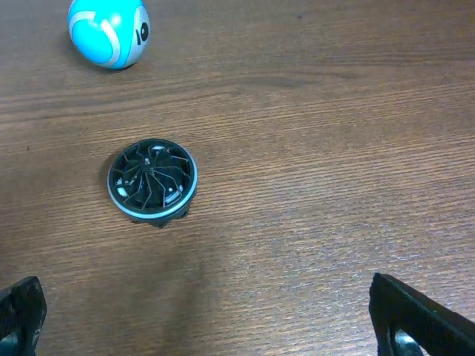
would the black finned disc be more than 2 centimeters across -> Yes.
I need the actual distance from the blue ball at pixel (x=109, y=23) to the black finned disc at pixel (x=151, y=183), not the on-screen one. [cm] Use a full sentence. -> The 3D distance between the blue ball at pixel (x=109, y=23) and the black finned disc at pixel (x=151, y=183) comes to 11.9 centimeters.
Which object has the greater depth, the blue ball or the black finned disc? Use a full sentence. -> Given the blue ball and the black finned disc, the farther one from the lens is the blue ball.
